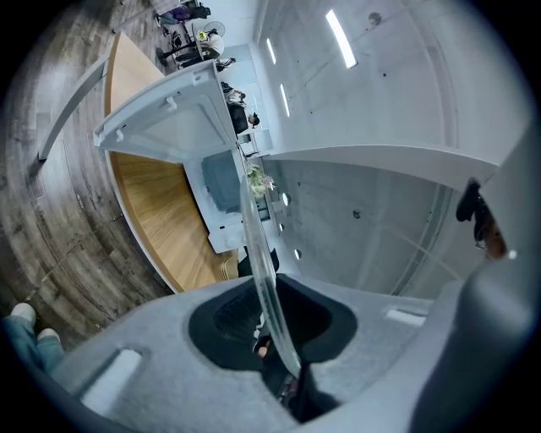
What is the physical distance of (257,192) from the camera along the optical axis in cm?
58.9

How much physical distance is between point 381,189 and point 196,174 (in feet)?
8.993

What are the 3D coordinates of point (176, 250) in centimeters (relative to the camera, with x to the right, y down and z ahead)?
(-26.5, 10.4, 30.7)

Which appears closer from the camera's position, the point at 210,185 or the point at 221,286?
the point at 221,286

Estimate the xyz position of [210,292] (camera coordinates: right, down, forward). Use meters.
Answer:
(-0.040, 0.053, 0.073)

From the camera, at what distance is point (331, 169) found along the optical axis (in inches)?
115.41

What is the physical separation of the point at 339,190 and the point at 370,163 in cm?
204.2

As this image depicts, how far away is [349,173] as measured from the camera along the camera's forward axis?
2482 millimetres

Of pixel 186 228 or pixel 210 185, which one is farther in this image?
pixel 210 185

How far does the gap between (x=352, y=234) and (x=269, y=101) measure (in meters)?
5.191

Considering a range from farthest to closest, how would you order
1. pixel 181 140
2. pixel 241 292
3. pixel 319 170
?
pixel 319 170
pixel 181 140
pixel 241 292

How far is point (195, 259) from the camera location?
1.287ft

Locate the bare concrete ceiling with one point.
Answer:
(381, 101)

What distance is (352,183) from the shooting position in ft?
8.100

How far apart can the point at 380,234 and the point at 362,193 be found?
3.084 ft

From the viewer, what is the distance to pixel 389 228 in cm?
189.2

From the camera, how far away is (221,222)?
1.773 feet

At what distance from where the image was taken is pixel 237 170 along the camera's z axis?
47.7 cm
